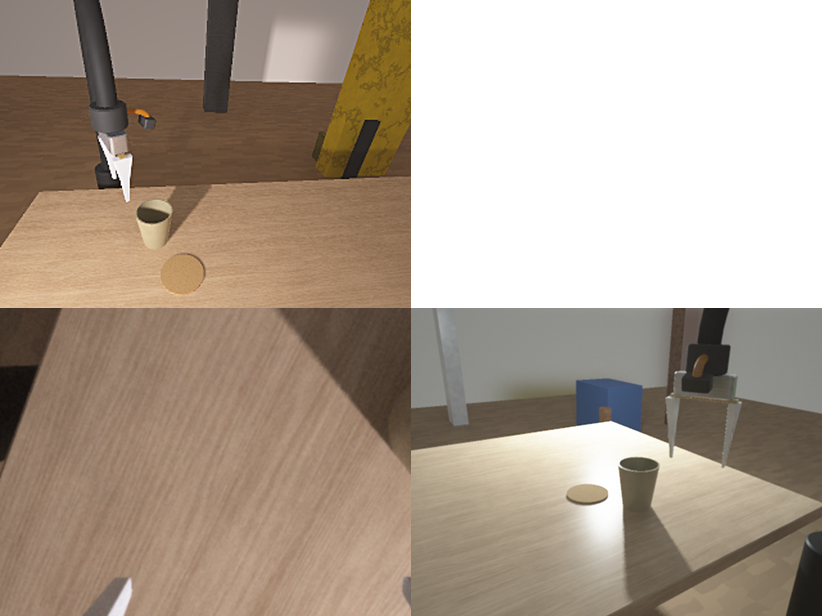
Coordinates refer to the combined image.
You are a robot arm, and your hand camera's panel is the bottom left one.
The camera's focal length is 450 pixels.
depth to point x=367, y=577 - 0.26 m.
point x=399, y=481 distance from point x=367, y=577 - 0.06 m.
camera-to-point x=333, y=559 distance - 0.26 m.
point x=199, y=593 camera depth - 0.27 m.
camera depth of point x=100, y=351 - 0.25 m.
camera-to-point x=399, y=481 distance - 0.25 m.
